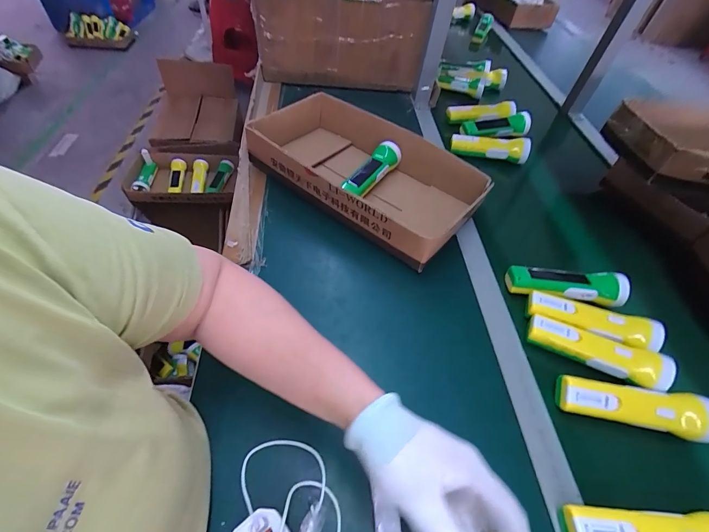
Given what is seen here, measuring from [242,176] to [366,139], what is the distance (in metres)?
0.276

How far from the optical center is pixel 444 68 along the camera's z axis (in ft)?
3.509

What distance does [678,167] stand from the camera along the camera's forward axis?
58.9 cm

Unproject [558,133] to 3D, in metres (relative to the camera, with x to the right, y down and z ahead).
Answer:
(0.652, -0.424, 1.082)

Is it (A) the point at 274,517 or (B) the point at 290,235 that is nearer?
(A) the point at 274,517

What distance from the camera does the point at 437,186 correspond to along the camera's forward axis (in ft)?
2.224

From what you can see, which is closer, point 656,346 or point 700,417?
point 700,417

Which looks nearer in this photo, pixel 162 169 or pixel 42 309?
pixel 42 309

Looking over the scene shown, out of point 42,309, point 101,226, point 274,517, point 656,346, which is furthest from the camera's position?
point 656,346

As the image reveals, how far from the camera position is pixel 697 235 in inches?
23.27

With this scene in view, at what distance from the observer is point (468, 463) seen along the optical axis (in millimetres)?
239

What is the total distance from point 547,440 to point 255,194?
56.8cm

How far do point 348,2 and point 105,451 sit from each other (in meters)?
0.944

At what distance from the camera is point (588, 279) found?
526 mm

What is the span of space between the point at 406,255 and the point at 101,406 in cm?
41.5

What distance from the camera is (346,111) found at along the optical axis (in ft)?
2.244

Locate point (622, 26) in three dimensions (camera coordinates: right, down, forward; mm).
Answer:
(670, -598, 847)

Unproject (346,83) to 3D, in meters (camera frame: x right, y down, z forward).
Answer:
(-0.021, -0.497, 0.924)

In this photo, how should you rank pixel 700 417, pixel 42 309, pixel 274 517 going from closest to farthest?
pixel 42 309 < pixel 274 517 < pixel 700 417

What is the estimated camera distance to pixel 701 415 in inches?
15.77

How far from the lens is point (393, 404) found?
0.267 meters

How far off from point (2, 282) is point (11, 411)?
60 mm

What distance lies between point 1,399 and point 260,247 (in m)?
0.413
